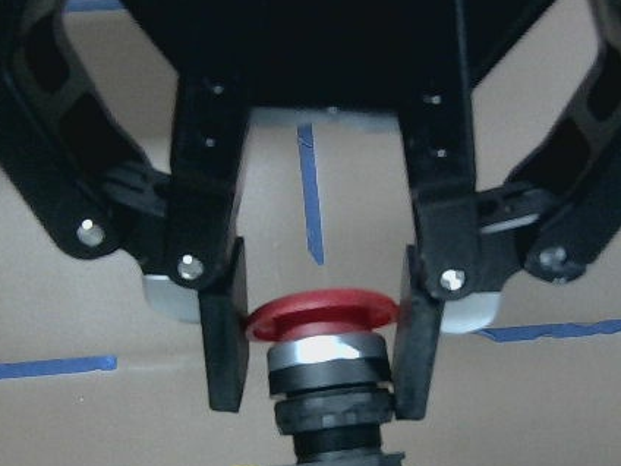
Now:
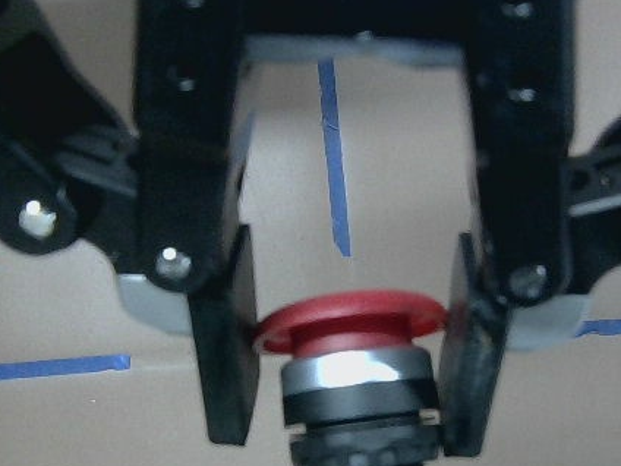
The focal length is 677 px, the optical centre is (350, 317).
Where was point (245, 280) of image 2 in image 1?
[241, 281]
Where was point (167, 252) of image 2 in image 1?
[186, 258]
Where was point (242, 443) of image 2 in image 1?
[236, 411]
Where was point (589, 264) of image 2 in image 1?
[497, 269]
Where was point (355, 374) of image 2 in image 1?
[326, 353]
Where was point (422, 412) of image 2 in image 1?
[379, 384]
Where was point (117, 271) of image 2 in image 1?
[145, 273]
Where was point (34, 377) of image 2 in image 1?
[25, 377]
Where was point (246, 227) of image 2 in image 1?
[241, 240]
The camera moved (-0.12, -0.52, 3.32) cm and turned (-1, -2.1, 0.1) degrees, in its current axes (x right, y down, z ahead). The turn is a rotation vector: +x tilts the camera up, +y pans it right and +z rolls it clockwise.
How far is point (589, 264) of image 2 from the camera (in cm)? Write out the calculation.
Same point in image 1: (497, 269)
Lens distortion: small
Corrected for the turn = (497, 269) rotated by (1, 2.1, -0.1) degrees = (523, 256)
Shift in x = 523 - 589 = -66 px
Pixels from centre = 523 - 350 = 173 px
Depth = (focal length * move right - pixels from centre * move ahead) / shift = (677 * (-0.12) - 173 * 3.32) / (-66) = (-81.24 - 574.36) / (-66) = -655.6 / (-66) = 9.9 cm
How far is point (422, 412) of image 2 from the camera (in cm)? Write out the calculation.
Same point in image 1: (379, 384)
Lens distortion: small
Corrected for the turn = (379, 384) rotated by (1, 2.1, -0.1) degrees = (404, 372)
Shift in y = 372 - 412 = -40 px
Pixels from centre = 372 - 317 = 55 px
Depth = (focal length * move down - pixels from centre * move ahead) / shift = (677 * (-0.52) - 55 * 3.32) / (-40) = (-352.04 - 182.6) / (-40) = -534.64 / (-40) = 13.4 cm
